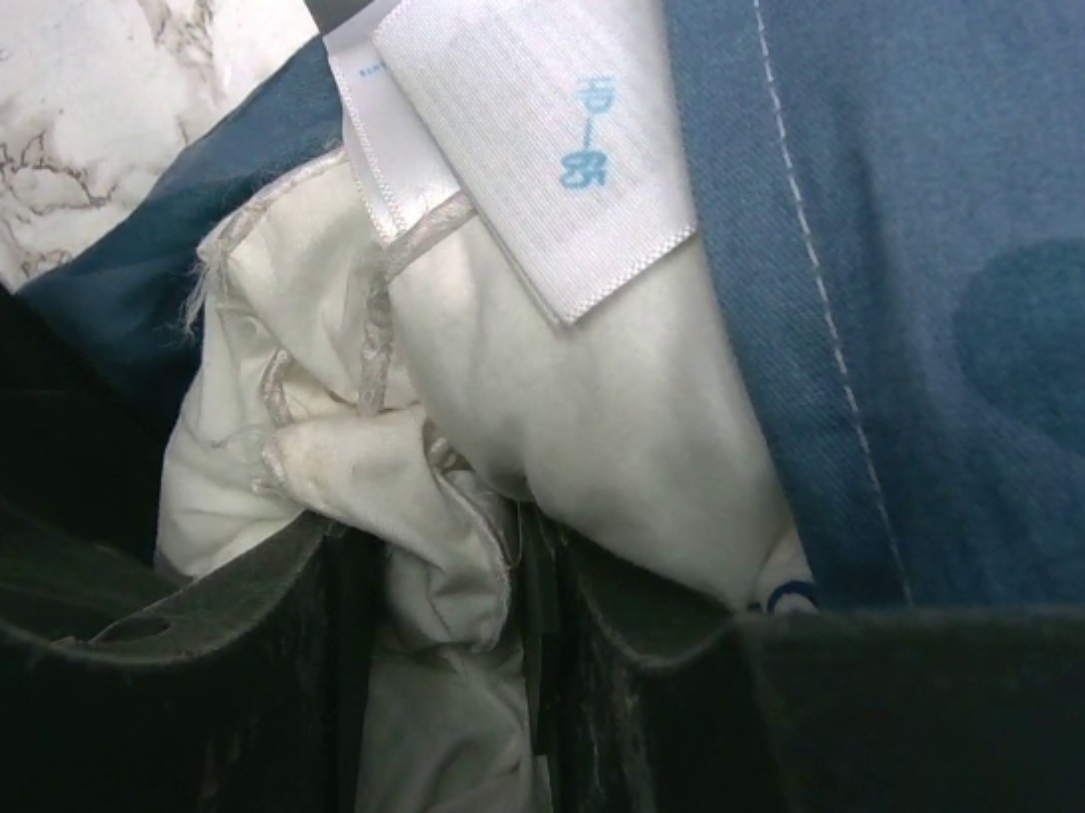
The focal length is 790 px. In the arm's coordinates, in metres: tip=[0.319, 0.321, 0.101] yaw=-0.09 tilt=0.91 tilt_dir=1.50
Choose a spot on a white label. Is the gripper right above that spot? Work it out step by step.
White label: at (518, 96)
Where the gripper would land: (447, 474)
Error right in the picture ≈ 0.012 m
Error up in the picture ≈ 0.051 m
Picture right, in the arm's axes = (cos(yaw), sin(yaw)) = (cos(-0.09), sin(-0.09)) = (0.996, -0.090)
Picture up, in the arm's axes = (-sin(yaw), cos(yaw)) = (0.090, 0.996)
Move = error right × picture right + error up × picture up = 0.012 × (0.996, -0.090) + 0.051 × (0.090, 0.996) = (0.017, 0.050) m
Target = tip + move = (0.319, 0.321) + (0.017, 0.050) = (0.336, 0.371) m
Length of the move = √(0.017² + 0.050²) = 0.053 m
Lined up (within 0.02 m)? 0.053 ≥ 0.02, so no
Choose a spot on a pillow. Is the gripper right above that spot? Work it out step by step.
Pillow: at (638, 413)
Where the gripper would land: (447, 474)
Error right in the picture ≈ 0.025 m
Error up in the picture ≈ 0.012 m
Picture right, in the arm's axes = (cos(yaw), sin(yaw)) = (cos(-0.09), sin(-0.09)) = (0.996, -0.090)
Picture up, in the arm's axes = (-sin(yaw), cos(yaw)) = (0.090, 0.996)
Move = error right × picture right + error up × picture up = 0.025 × (0.996, -0.090) + 0.012 × (0.090, 0.996) = (0.026, 0.010) m
Target = tip + move = (0.319, 0.321) + (0.026, 0.010) = (0.345, 0.331) m
Length of the move = √(0.026² + 0.010²) = 0.028 m
Lined up (within 0.02 m)? 0.028 ≥ 0.02, so no
